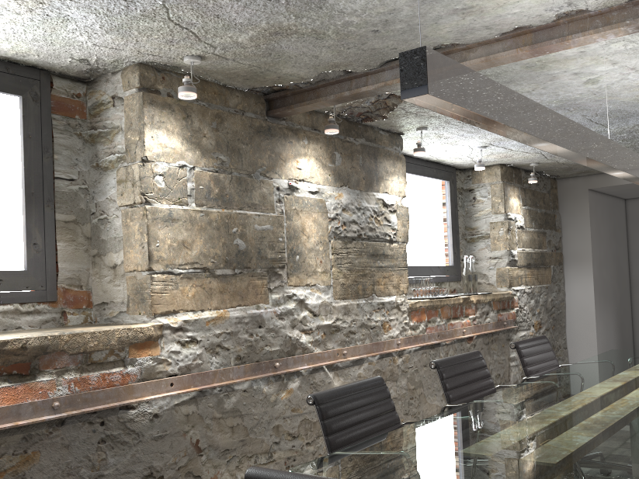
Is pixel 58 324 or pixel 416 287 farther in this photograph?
pixel 416 287

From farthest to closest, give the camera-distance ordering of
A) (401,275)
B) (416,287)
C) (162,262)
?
(416,287) → (401,275) → (162,262)

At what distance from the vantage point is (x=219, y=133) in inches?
125

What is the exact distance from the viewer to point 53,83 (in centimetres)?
301

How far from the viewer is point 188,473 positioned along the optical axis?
2886 millimetres

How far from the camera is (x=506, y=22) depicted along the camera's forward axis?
8.50ft

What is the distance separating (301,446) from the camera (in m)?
3.45

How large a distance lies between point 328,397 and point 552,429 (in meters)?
0.73

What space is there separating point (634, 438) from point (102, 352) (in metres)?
1.85

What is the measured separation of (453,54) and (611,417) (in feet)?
5.10

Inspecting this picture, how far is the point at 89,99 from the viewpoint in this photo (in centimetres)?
305

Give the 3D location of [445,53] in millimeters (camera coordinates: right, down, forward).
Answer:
(526, -777, 2888)

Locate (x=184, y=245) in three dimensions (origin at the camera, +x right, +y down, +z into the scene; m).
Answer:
(-0.58, 0.03, 2.96)

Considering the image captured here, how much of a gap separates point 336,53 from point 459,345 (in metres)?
2.68

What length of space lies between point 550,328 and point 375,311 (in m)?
2.97

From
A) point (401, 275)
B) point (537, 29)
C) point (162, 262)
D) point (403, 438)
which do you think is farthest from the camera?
point (401, 275)

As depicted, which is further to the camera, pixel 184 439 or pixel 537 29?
pixel 184 439

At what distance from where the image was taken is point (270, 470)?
1364 mm

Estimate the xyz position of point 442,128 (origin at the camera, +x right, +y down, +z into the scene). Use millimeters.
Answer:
(772, -698, 4338)

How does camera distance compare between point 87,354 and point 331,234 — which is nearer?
point 87,354

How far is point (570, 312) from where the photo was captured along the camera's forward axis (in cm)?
672

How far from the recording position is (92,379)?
254cm

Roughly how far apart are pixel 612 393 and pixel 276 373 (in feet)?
4.88
